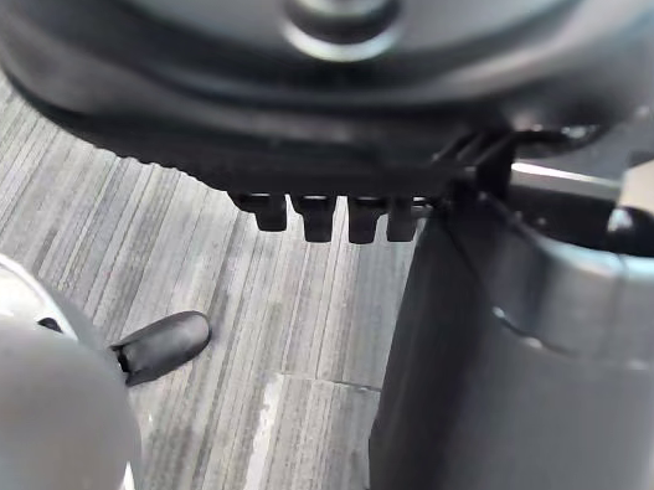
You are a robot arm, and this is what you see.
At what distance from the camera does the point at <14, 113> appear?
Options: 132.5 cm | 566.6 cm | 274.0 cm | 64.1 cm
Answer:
64.1 cm
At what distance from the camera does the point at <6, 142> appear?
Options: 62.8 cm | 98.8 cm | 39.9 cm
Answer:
62.8 cm
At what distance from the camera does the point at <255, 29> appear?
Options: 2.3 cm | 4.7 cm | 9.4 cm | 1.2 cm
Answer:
4.7 cm
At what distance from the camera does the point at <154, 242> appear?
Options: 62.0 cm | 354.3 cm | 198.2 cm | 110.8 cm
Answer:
62.0 cm
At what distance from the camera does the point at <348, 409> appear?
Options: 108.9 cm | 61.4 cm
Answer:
61.4 cm
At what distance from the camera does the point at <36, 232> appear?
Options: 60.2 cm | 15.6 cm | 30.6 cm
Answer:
60.2 cm
